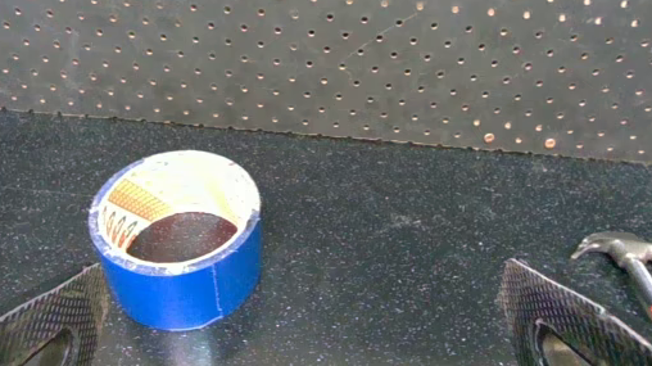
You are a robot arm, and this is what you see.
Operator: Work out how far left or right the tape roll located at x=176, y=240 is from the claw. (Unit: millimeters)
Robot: 92 mm to the left
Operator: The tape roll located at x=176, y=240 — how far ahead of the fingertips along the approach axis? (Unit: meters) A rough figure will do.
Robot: 0.11 m
